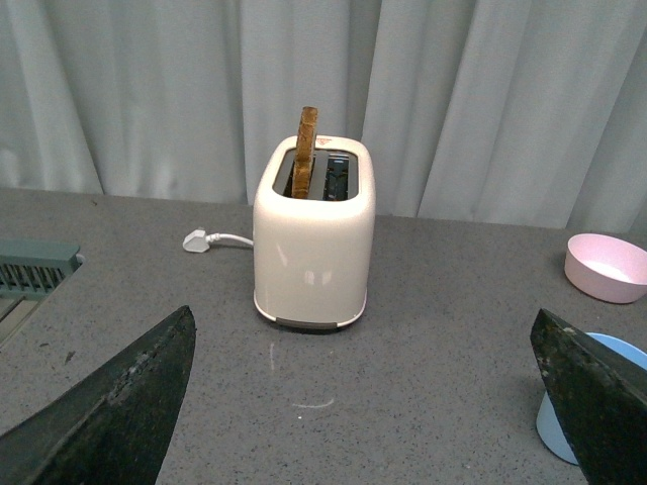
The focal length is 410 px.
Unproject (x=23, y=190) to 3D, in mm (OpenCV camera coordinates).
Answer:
(-561, -109, 750)

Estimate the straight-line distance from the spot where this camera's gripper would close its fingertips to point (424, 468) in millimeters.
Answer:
316

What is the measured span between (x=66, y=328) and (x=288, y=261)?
27.8 centimetres

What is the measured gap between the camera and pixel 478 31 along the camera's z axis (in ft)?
1.785

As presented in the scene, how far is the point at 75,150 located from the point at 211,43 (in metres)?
0.312

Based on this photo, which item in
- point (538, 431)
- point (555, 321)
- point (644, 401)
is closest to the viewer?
point (644, 401)

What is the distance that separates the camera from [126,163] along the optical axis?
722mm

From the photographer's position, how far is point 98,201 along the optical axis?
72.5 cm

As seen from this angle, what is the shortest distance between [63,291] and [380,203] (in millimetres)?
499

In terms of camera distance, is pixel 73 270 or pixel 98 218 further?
pixel 98 218

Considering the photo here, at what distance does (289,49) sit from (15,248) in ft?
1.629

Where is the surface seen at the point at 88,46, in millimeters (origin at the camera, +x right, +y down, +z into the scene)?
(-361, -310, 615)

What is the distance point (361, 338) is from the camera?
47.4 centimetres

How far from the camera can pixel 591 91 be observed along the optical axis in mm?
581

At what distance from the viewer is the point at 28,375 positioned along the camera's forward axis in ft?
1.341

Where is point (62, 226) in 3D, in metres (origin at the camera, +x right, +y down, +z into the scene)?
(-0.423, -0.035, 0.649)

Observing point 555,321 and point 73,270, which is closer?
point 555,321

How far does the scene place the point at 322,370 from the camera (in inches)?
17.07

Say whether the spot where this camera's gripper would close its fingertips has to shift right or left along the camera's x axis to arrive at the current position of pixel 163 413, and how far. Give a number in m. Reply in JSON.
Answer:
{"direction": "left", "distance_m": 0.043}

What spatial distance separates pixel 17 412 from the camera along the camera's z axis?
14.70 inches

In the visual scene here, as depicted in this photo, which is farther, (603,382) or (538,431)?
(538,431)

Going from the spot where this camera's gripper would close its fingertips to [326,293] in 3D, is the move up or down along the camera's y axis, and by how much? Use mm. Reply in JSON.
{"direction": "down", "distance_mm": 30}

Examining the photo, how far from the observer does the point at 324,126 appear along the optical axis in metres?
0.640

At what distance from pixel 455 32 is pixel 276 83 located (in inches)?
10.57

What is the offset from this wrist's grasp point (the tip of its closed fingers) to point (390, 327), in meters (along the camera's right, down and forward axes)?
(0.072, 0.078, 0.389)

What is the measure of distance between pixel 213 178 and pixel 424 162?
0.366 meters

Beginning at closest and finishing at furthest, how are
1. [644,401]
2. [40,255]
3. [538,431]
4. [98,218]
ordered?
[644,401]
[538,431]
[40,255]
[98,218]
